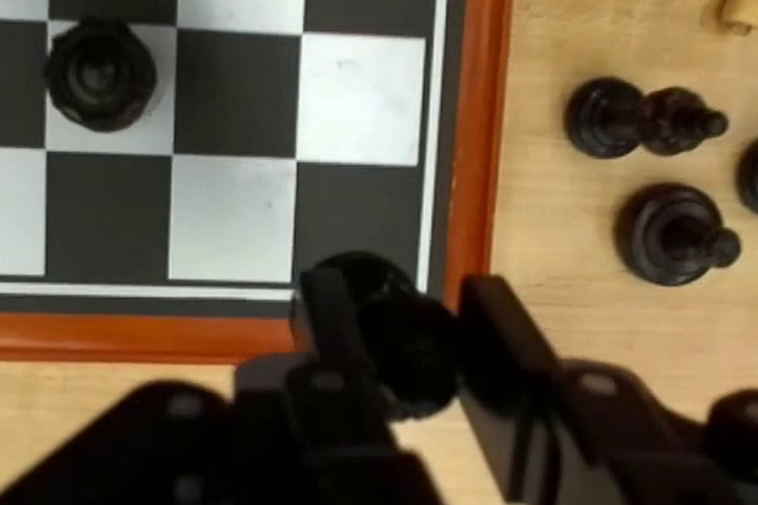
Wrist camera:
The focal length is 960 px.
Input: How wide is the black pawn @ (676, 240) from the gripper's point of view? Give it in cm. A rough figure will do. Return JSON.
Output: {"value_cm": 4}
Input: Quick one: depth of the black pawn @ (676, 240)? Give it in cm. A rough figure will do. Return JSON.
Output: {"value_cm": 33}
